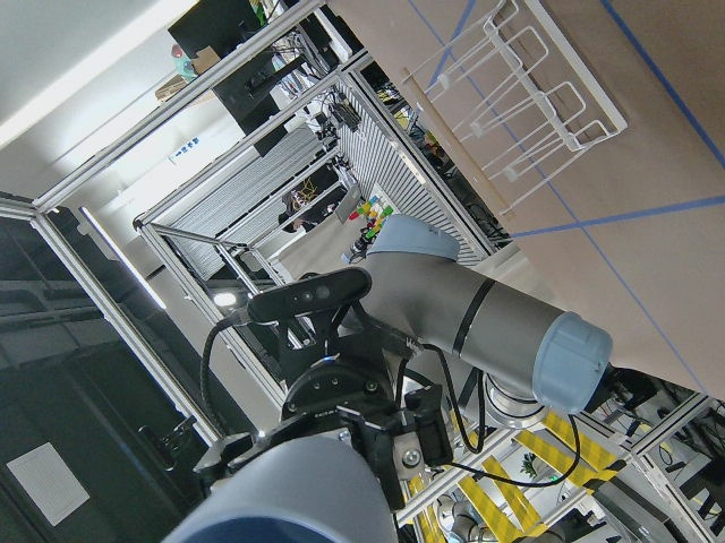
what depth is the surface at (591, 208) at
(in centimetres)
approximately 85.7 centimetres
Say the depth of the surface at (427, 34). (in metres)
approximately 0.988 metres
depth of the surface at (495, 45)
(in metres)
approximately 0.774 metres
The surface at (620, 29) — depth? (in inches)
approximately 21.7 inches
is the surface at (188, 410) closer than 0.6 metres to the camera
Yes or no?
no
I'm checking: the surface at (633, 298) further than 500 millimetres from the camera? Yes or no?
yes
